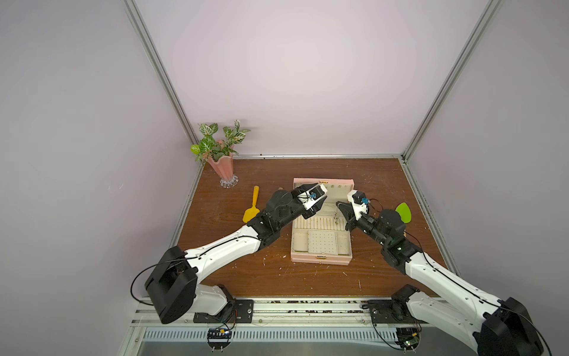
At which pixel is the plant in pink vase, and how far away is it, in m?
(215, 148), 0.966 m
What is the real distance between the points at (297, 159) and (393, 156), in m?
0.566
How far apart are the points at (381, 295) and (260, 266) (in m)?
0.465
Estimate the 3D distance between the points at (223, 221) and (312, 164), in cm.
56.0
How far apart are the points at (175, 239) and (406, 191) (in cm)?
113.7
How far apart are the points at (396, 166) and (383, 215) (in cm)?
70.2
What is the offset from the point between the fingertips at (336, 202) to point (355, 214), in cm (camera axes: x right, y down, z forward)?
4.0, 2.7, -9.2
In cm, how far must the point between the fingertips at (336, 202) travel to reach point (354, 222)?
10.8
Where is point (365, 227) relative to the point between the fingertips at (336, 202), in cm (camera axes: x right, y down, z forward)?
7.0, 6.8, -9.5
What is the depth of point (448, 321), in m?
0.515
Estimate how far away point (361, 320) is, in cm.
73.7
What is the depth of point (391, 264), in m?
0.595
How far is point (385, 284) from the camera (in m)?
0.812
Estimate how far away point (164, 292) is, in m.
0.436
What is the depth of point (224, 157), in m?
0.949
